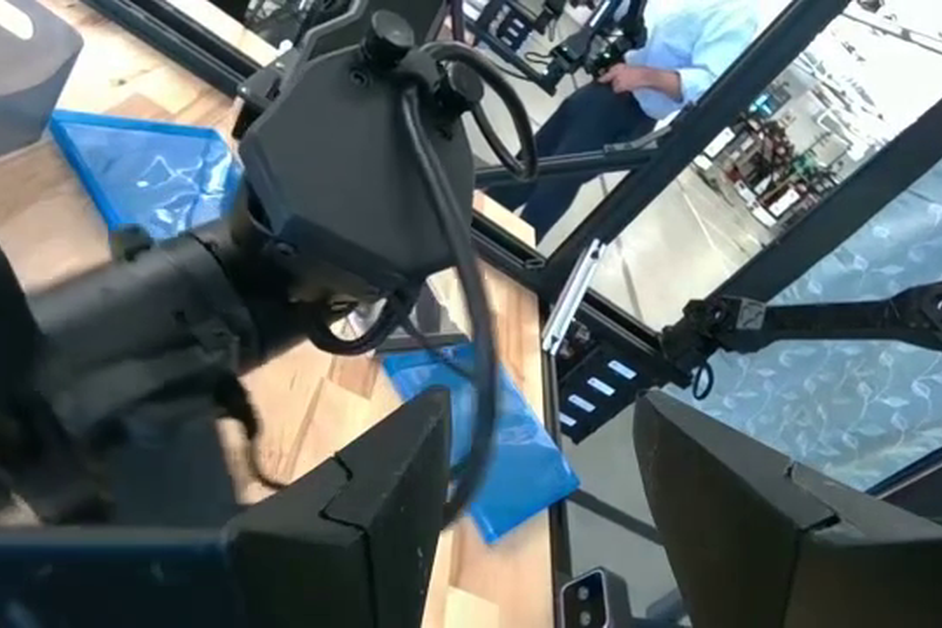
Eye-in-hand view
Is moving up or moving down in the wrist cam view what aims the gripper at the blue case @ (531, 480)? Down.
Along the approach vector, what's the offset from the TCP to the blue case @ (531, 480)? Approx. 33.7cm.
